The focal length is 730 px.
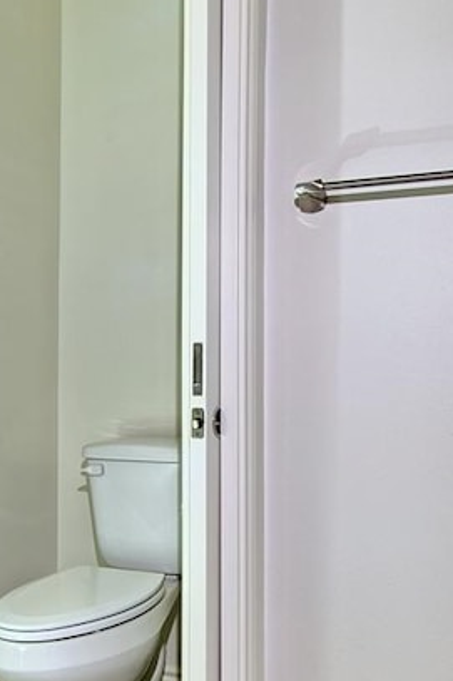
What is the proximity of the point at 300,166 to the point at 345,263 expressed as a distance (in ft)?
0.74

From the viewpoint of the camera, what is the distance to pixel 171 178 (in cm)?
170

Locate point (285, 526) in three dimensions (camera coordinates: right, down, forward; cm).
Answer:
(13, 39, 149)

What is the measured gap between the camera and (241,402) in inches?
55.3

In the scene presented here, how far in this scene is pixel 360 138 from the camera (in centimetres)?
146

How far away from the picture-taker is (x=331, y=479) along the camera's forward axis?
1.46m

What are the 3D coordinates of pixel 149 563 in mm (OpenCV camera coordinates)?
(-173, 515, 1675)

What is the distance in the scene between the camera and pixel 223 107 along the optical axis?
1423 mm

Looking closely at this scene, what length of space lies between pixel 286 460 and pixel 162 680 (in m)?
0.61

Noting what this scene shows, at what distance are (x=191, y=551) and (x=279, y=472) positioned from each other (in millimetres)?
250

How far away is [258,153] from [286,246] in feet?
0.64

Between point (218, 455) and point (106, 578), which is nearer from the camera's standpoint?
point (218, 455)

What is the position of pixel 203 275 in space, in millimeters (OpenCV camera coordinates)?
(-40, -121, 1393)

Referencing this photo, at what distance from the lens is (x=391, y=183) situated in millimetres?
1368

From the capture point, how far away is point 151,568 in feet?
5.48

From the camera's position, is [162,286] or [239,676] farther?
[162,286]

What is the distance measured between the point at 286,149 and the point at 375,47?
262 millimetres

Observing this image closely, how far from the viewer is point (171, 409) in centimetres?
163

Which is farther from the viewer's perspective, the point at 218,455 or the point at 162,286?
the point at 162,286

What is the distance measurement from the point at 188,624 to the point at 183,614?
22 mm

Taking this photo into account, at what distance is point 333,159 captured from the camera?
149 centimetres
